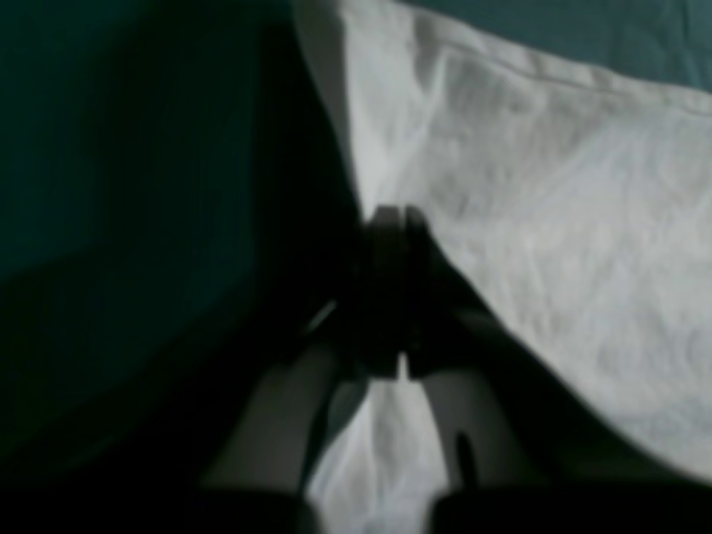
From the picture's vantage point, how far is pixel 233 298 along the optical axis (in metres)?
0.112

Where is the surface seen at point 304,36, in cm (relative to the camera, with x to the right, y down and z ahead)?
(-1.3, -5.9, 10.5)

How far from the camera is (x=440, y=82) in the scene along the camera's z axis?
0.410 ft

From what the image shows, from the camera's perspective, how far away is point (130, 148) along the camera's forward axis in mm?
97

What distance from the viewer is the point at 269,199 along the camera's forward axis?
0.111 meters

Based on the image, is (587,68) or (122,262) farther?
(587,68)

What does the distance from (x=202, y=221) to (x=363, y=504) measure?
0.360 ft

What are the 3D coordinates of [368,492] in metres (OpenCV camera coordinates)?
(0.005, 0.079, 0.141)

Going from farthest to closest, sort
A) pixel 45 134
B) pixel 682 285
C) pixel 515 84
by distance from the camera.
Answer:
pixel 682 285 > pixel 515 84 > pixel 45 134

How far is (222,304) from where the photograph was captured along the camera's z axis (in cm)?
11.1

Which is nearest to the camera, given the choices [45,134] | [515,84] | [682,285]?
[45,134]

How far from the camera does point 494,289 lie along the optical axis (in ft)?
0.495

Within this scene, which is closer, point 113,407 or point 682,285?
point 113,407

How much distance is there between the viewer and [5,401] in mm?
96

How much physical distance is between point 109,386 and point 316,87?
0.093 meters

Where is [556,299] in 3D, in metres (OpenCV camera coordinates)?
(0.086, 0.014, 0.167)

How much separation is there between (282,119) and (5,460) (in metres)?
0.105

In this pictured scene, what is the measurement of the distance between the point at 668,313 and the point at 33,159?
271mm

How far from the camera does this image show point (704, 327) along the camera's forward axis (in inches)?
9.01

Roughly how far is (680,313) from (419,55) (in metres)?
0.208

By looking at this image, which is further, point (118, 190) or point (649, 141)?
point (649, 141)

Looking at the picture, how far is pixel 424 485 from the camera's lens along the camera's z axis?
0.499 feet

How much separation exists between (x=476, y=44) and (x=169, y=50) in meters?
0.089
